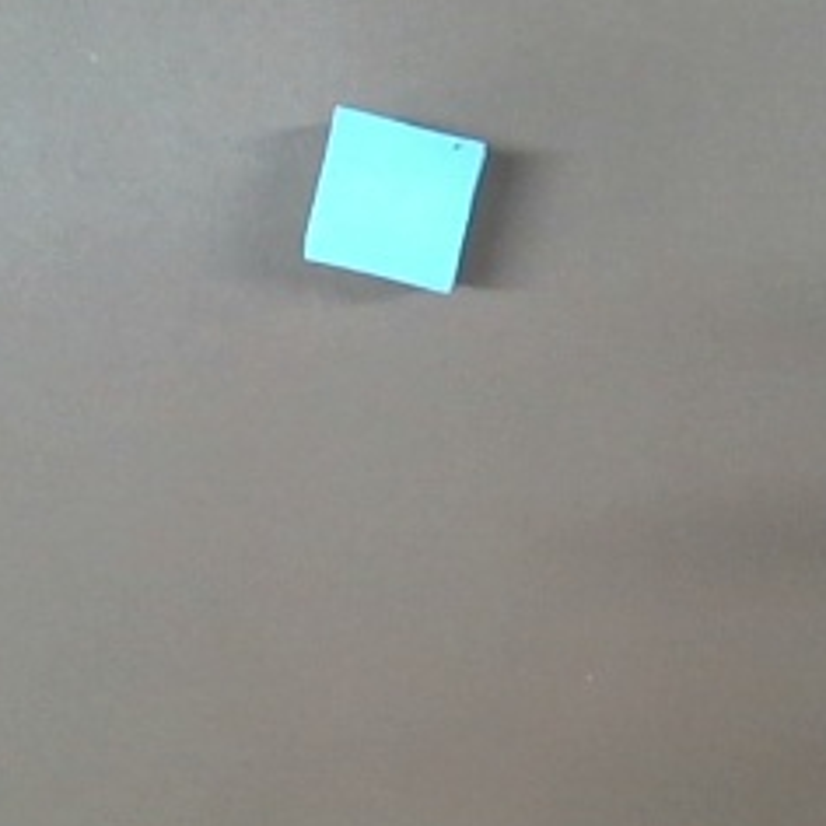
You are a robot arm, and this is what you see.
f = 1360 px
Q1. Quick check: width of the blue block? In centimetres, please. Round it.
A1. 6 centimeters

